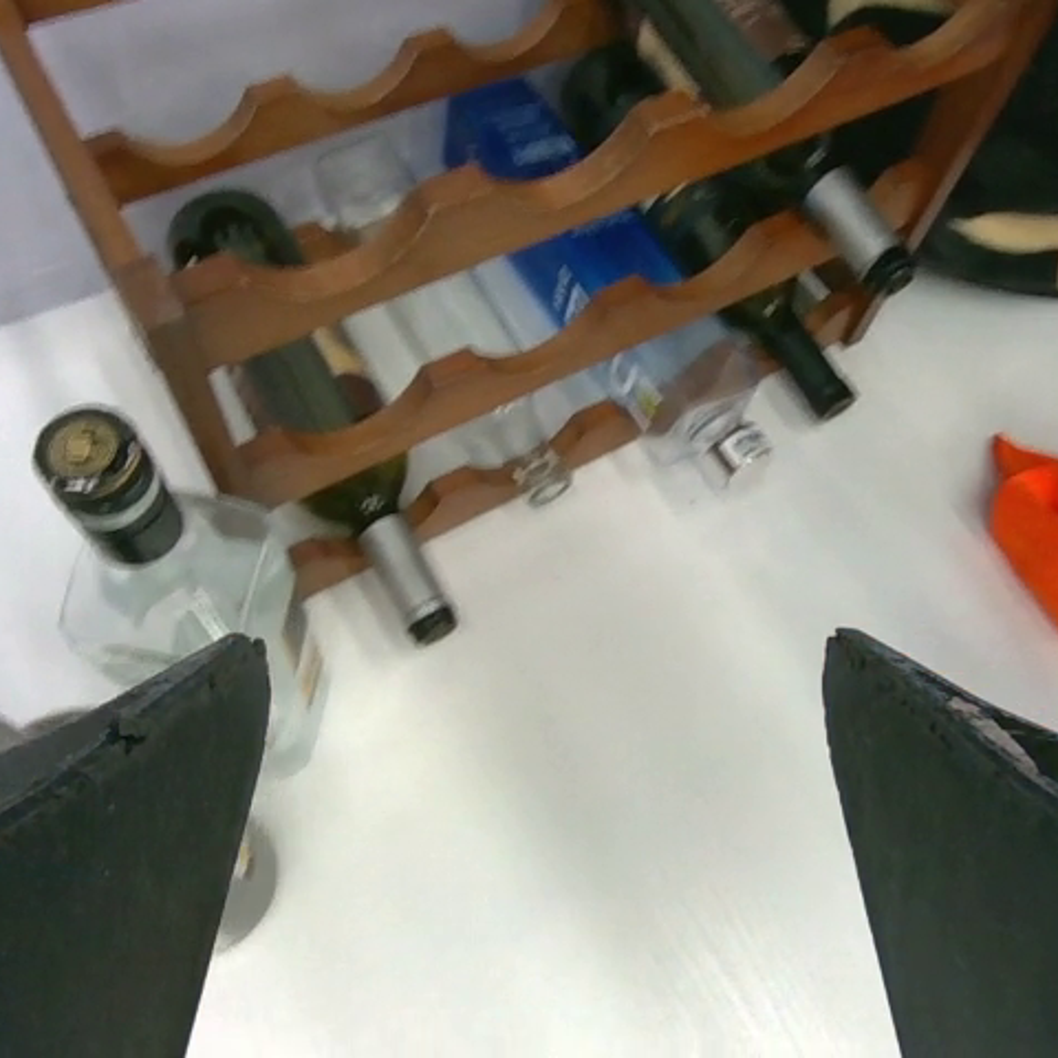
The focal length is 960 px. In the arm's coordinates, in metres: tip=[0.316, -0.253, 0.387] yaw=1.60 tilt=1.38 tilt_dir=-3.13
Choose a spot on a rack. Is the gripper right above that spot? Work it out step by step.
Rack: at (219, 309)
Going straight down, the gripper lands at: (488, 924)
Offset right in the image ≈ -0.099 m
Offset up in the image ≈ 0.164 m
Image right, in the arm's axes = (cos(yaw), sin(yaw)) = (cos(1.60), sin(1.60)) = (-0.029, 1.000)
Image up, in the arm's axes = (-sin(yaw), cos(yaw)) = (-1.000, -0.029)
Move = offset right · image right + offset up · image up = -0.099 · (-0.029, 1.000) + 0.164 · (-1.000, -0.029) = (-0.161, -0.104) m
New position = tip + move = (0.316, -0.253) + (-0.161, -0.104) = (0.155, -0.357) m
Length of the move = √((-0.161)² + (-0.104)²) = 0.192 m
Lined up (within 0.02 m)? 0.192 ≥ 0.02, so no
